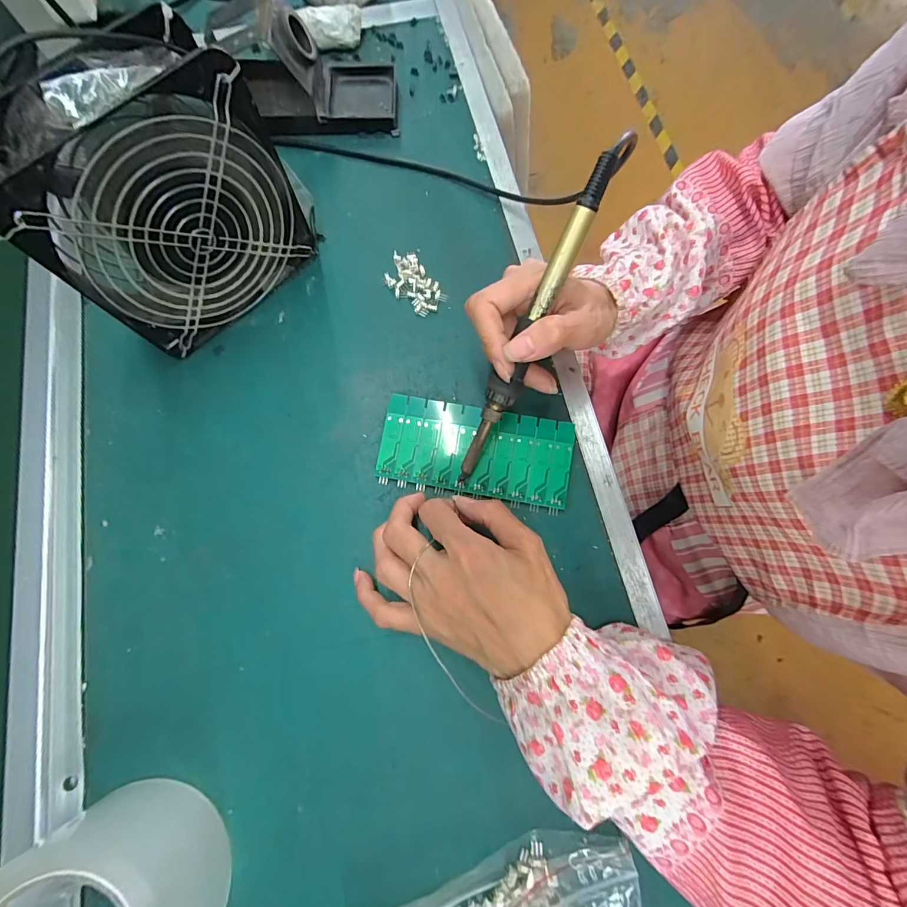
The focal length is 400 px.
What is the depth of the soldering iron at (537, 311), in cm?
24.2
